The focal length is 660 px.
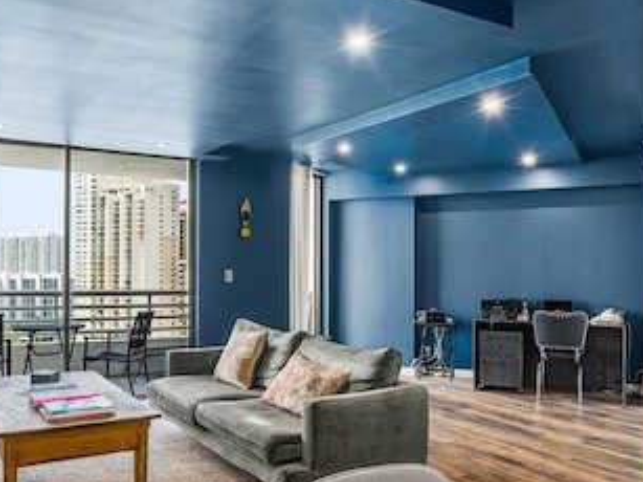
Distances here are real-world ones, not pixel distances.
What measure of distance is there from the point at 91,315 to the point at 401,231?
12.6 ft

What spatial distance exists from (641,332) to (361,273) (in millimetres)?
3418

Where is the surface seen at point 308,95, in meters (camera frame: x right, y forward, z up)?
(-0.09, 4.67, 1.01)

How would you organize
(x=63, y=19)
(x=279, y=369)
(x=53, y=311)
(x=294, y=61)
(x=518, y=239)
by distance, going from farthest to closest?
(x=518, y=239)
(x=53, y=311)
(x=279, y=369)
(x=294, y=61)
(x=63, y=19)

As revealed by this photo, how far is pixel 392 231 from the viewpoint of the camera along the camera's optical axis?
8478 millimetres

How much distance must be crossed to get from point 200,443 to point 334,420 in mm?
1499

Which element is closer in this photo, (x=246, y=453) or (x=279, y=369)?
(x=246, y=453)

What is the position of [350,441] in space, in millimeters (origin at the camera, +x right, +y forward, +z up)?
(147, 3367, -1031)

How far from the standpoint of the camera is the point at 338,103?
4.95m

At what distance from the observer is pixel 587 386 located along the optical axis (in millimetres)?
6900

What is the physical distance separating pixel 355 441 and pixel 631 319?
456cm

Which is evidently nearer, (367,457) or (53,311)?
(367,457)

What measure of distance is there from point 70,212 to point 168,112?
216 cm

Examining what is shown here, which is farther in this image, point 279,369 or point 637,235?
point 637,235

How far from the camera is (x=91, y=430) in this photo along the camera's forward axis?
3.22m

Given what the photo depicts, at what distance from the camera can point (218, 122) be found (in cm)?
536

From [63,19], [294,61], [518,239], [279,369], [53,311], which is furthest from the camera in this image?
[518,239]

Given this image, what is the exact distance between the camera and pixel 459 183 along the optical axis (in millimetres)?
7798

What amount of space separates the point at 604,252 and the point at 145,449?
550cm

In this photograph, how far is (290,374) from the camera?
409cm

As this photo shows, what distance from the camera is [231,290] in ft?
23.1

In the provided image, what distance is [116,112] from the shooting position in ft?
16.4

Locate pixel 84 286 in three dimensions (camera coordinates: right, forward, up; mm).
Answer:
(-2456, 6779, -475)
